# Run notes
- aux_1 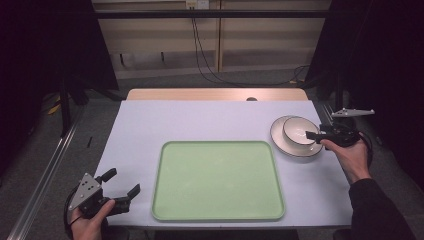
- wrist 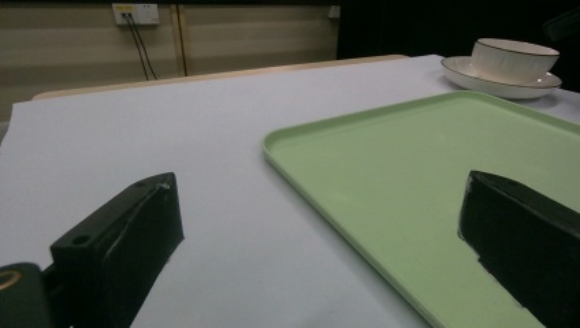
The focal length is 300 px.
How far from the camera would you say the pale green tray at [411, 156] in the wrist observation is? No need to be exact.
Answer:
0.29 m
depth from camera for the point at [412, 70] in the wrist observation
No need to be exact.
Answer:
0.57 m
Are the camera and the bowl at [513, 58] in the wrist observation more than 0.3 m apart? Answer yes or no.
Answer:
yes
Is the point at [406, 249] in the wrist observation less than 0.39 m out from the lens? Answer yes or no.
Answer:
yes
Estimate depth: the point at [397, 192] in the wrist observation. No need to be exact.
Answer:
0.25 m
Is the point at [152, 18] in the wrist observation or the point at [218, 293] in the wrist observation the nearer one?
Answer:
the point at [218, 293] in the wrist observation
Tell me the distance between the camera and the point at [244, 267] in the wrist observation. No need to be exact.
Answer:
0.18 m
